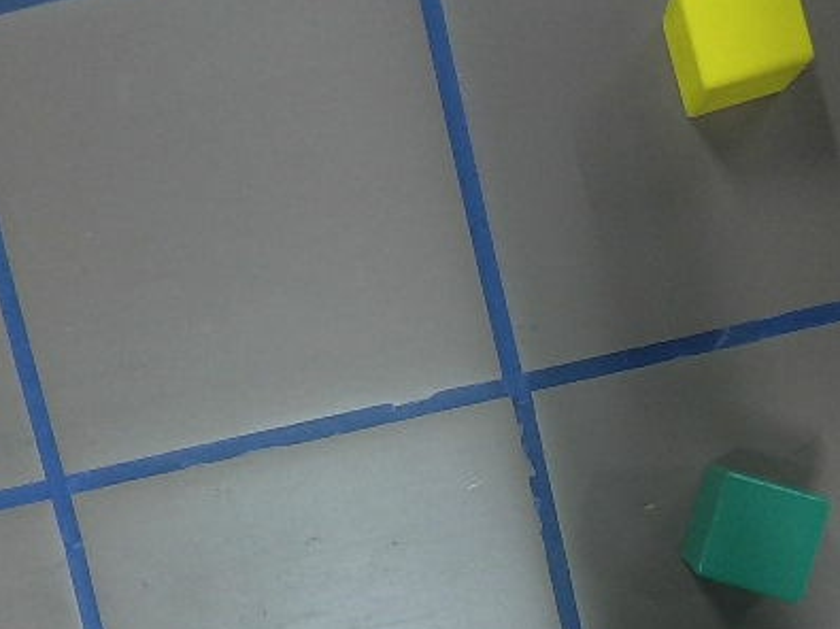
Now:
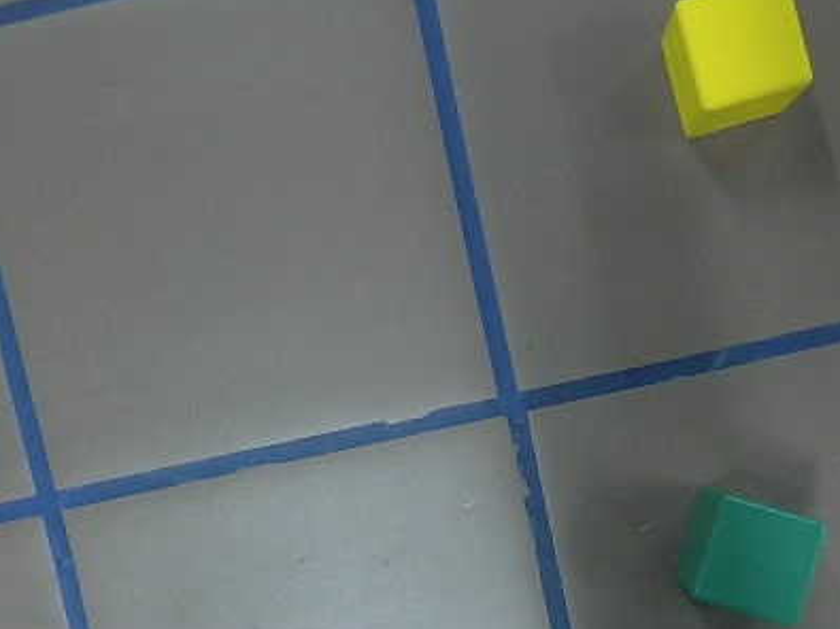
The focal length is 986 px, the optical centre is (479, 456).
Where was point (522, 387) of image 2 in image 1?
[525, 368]
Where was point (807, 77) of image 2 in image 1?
[808, 55]
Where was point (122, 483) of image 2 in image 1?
[130, 467]
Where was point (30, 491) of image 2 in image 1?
[39, 476]
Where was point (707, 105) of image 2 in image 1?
[708, 83]
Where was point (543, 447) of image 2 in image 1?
[547, 427]
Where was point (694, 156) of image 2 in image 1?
[695, 135]
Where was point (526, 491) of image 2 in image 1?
[531, 472]
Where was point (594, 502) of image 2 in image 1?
[599, 482]
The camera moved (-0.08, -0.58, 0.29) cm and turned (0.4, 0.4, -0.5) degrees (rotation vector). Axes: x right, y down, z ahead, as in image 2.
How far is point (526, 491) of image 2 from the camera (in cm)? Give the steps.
Same point in image 1: (531, 472)
Lens distortion: small
Corrected for the turn = (531, 472) rotated by (-0.4, -0.4, 0.5) degrees = (524, 479)
Disparity in y = 479 − 491 = -12 px
Pixels from centre = 479 − 456 = 23 px
Depth = (focal length × move down − pixels from centre × move ahead) / disparity = (986 × (-0.58) − 23 × 0.29) / (-12) = (-571.88 − 6.67) / (-12) = -578.55 / (-12) = 48.2 cm
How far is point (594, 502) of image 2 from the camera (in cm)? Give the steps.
Same point in image 1: (599, 482)
Lens distortion: small
Corrected for the turn = (599, 482) rotated by (-0.4, -0.4, 0.5) degrees = (592, 490)
Disparity in y = 490 − 502 = -12 px
Pixels from centre = 490 − 456 = 34 px
Depth = (focal length × move down − pixels from centre × move ahead) / disparity = (986 × (-0.58) − 34 × 0.29) / (-12) = (-571.88 − 9.86) / (-12) = -581.74 / (-12) = 48.5 cm
